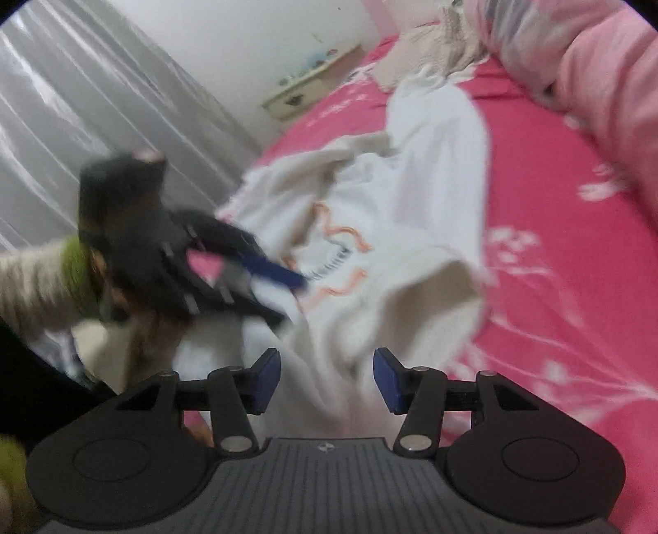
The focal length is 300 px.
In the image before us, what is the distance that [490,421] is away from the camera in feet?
0.20

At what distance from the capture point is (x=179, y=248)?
225 mm

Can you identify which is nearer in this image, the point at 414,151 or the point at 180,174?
the point at 414,151

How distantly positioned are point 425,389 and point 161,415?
0.233 ft

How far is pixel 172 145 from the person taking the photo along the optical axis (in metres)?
1.24

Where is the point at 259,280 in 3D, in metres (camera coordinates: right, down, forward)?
(-0.062, -0.004, 0.271)

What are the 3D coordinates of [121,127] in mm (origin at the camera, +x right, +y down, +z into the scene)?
(-966, -737, 1058)

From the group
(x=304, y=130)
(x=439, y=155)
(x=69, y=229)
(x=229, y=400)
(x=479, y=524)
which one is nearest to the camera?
(x=479, y=524)

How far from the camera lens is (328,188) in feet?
1.39

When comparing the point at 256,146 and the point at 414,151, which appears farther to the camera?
the point at 256,146

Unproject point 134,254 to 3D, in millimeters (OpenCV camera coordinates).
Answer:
(-151, -23, 205)

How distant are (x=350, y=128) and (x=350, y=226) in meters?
0.34

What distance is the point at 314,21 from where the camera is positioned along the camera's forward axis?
1.18 m

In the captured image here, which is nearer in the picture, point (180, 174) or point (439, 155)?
point (439, 155)

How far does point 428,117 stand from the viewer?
0.40m

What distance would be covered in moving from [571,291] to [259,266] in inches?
9.98

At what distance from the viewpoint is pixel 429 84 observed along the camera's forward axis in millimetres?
500

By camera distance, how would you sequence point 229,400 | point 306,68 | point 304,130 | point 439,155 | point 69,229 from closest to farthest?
point 229,400 → point 439,155 → point 304,130 → point 69,229 → point 306,68

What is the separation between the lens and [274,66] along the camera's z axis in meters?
1.38

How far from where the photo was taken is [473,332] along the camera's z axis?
19.9 centimetres

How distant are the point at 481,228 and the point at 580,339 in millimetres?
128

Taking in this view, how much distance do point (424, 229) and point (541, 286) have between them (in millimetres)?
125

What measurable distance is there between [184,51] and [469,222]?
173.1cm
